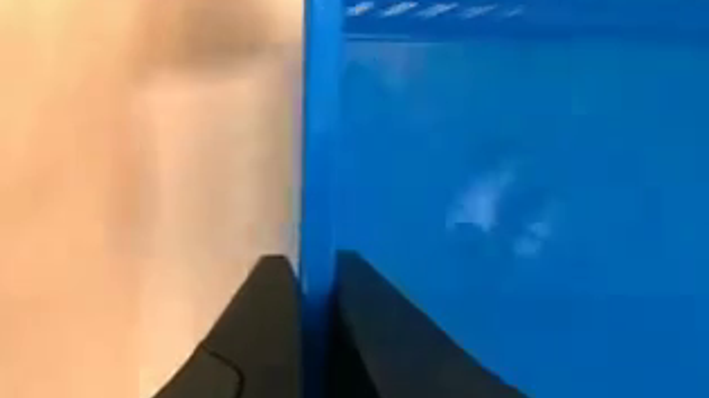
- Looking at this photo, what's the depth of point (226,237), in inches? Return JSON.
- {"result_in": 6.2}
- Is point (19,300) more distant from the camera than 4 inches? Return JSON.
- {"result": true}
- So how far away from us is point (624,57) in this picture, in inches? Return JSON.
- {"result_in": 6.3}
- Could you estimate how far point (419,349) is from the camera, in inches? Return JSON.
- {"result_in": 3.1}
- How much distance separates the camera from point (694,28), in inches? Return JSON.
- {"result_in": 6.1}
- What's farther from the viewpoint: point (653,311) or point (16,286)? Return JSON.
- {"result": "point (653,311)"}
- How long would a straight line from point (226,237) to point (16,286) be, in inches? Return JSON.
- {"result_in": 1.8}
